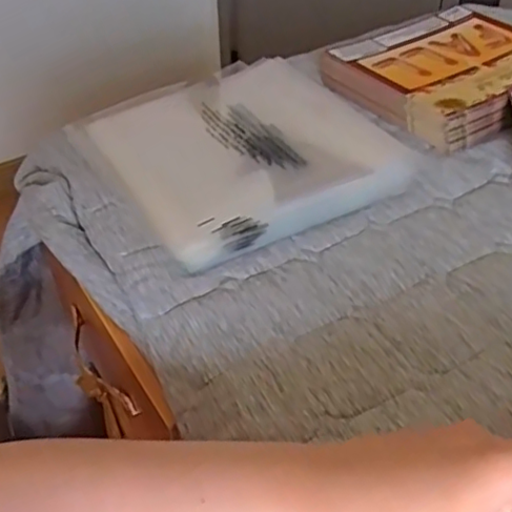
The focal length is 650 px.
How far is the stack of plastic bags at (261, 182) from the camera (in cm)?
57.5
